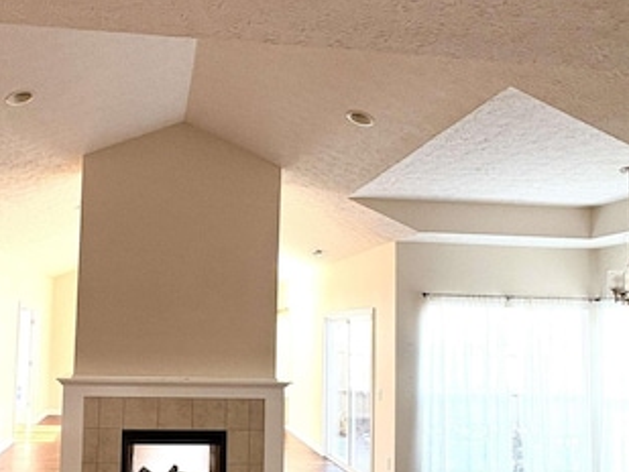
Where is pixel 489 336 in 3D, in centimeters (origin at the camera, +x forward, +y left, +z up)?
(622, -160, -97)

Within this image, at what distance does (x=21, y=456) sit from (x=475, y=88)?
22.0 feet

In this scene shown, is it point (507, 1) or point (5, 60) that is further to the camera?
point (5, 60)

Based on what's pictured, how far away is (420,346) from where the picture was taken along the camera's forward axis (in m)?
6.11

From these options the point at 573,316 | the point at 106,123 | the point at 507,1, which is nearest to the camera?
the point at 507,1

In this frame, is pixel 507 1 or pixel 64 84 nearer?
pixel 507 1

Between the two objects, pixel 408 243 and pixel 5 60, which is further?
pixel 408 243

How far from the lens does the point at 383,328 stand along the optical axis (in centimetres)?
635

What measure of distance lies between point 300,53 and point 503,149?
1.58 metres

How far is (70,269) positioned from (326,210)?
620 cm

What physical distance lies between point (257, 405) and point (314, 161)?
2.06 metres

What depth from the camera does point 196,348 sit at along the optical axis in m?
5.14

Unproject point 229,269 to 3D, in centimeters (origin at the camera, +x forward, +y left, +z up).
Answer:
(531, 75, -29)

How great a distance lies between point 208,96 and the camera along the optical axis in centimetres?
460

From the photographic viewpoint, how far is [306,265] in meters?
9.04

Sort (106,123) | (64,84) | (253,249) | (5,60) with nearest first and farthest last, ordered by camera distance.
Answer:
(5,60), (64,84), (106,123), (253,249)

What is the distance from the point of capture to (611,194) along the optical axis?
5609 mm

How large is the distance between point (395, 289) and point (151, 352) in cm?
242

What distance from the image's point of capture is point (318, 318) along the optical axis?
347 inches

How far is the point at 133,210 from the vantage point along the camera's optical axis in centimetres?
515

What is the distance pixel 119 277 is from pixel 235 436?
165 centimetres

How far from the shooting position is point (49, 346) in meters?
10.5

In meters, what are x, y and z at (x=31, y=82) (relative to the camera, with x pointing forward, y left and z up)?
(3.40, 1.60, 0.87)
